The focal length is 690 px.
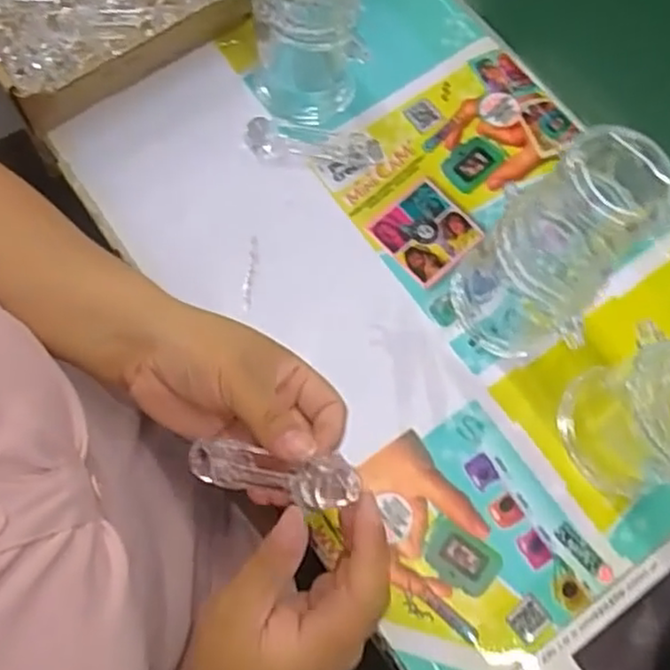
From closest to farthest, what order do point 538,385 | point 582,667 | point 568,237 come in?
1. point 568,237
2. point 582,667
3. point 538,385

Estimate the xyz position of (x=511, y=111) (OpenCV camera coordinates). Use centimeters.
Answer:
(13.1, -16.7, 51.8)

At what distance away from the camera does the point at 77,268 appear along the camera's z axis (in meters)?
0.37

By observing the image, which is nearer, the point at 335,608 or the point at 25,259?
the point at 335,608

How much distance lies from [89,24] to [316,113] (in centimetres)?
17.5

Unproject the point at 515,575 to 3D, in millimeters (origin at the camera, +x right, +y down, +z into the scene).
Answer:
(107, 143, 435)

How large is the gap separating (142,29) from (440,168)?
23.6 cm

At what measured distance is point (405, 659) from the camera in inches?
16.56

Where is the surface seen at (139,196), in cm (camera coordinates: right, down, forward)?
(-14.0, -10.0, 48.3)

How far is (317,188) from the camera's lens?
495mm

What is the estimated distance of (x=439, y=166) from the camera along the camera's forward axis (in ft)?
1.66

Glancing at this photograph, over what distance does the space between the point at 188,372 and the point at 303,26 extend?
0.734 feet

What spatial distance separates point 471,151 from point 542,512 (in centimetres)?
25.2

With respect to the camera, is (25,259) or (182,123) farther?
(182,123)

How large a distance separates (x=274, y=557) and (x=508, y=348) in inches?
8.97

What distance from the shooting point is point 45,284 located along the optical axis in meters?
0.36

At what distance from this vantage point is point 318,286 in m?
0.48

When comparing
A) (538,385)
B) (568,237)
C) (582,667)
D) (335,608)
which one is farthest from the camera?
(538,385)

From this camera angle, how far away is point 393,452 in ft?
1.46

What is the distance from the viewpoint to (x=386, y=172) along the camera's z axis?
49.8 cm

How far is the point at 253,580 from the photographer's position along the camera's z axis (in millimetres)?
319

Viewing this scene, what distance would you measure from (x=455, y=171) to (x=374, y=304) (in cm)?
11.9

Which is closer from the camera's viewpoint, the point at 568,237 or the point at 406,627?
the point at 568,237
